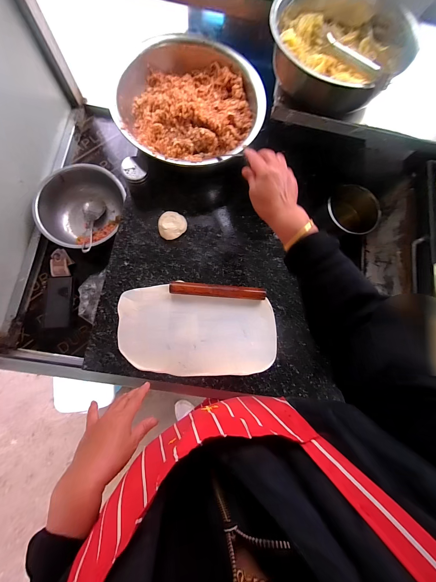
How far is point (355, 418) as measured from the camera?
219 mm

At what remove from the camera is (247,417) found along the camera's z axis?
0.915ft

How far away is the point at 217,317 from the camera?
584 mm

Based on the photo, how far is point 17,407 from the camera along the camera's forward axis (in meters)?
1.204

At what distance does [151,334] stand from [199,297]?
143 mm

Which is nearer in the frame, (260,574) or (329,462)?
(260,574)

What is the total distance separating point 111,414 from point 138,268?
1.080 feet

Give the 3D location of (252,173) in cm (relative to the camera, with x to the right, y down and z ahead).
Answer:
(6.1, -20.5, 41.2)

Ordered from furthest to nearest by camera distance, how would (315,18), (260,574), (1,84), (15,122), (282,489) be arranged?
(15,122), (1,84), (315,18), (282,489), (260,574)

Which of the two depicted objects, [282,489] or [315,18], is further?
[315,18]

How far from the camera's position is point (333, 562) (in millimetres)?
137

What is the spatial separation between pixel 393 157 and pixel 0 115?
3.491 ft

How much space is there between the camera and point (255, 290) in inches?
22.55

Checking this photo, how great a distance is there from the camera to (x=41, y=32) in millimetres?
635

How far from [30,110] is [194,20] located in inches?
20.16

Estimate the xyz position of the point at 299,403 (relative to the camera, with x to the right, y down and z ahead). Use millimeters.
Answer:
(99, 136, 284)

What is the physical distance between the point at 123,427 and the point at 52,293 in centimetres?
56.8

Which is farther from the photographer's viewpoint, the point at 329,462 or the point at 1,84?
the point at 1,84

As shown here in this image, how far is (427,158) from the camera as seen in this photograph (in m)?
0.494

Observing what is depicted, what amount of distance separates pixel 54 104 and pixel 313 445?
1.092 meters

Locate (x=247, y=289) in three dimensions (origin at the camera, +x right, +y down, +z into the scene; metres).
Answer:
(0.071, -0.004, 0.573)

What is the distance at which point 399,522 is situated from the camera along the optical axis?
146 millimetres

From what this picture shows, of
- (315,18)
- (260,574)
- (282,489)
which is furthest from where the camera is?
(315,18)
